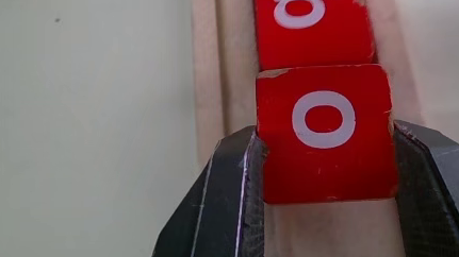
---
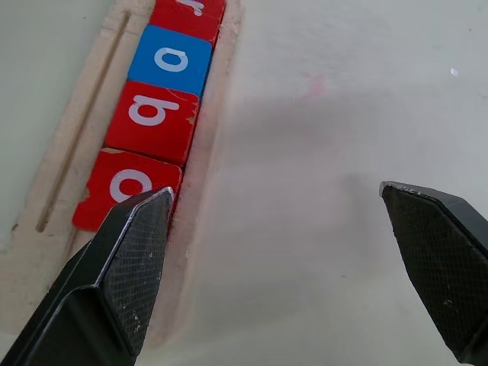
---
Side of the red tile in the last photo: left.
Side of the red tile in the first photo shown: right.
